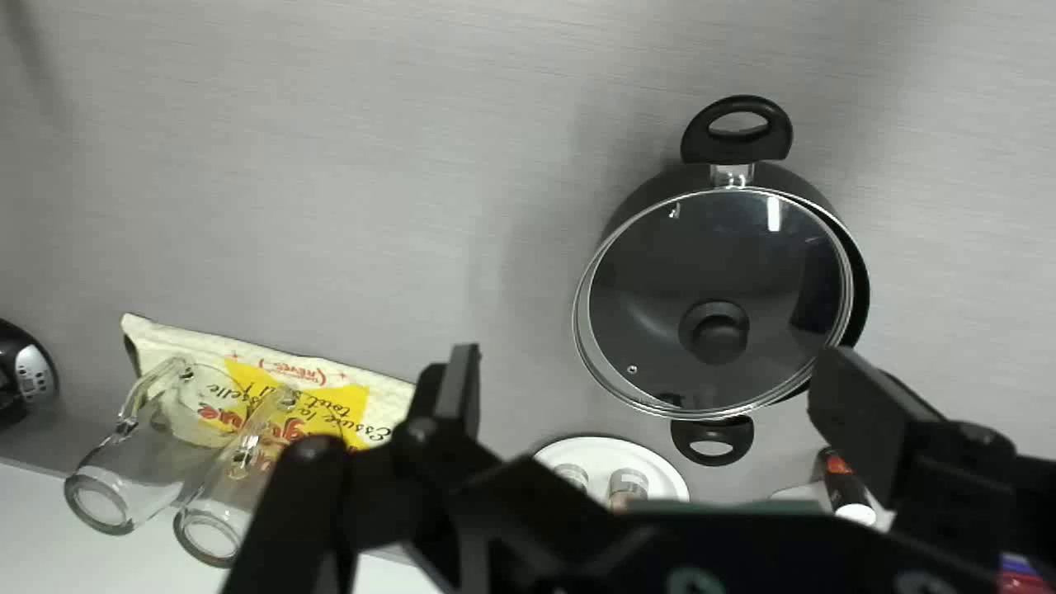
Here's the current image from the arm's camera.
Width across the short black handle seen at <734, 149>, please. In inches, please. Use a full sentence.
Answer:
The real width of the short black handle seen at <734, 149> is roughly 2.1 inches.
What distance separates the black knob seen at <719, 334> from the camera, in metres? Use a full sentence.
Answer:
Measured from the camera, the black knob seen at <719, 334> is 0.512 metres away.
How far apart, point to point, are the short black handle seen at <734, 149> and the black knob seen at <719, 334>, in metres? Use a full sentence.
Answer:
The distance from the short black handle seen at <734, 149> to the black knob seen at <719, 334> is 0.152 metres.
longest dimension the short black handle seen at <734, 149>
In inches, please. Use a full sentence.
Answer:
From one end to the other, the short black handle seen at <734, 149> is roughly 3.1 inches.
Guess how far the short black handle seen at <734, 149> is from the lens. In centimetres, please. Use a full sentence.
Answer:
Measured from the camera, the short black handle seen at <734, 149> is 47.2 centimetres away.
